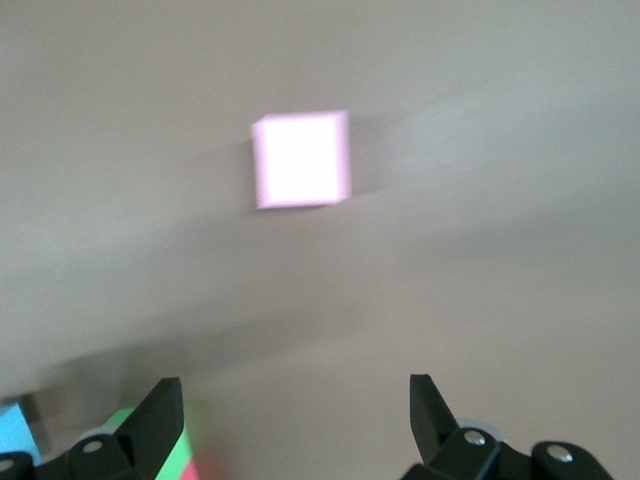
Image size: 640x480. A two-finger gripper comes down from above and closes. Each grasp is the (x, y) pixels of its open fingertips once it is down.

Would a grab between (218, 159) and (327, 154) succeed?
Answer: No

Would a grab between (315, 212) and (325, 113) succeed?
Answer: Yes

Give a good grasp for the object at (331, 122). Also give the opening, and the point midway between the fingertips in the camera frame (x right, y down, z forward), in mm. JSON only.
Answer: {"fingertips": [[253, 166], [351, 161]], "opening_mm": 78, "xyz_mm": [-16, -61, 306]}

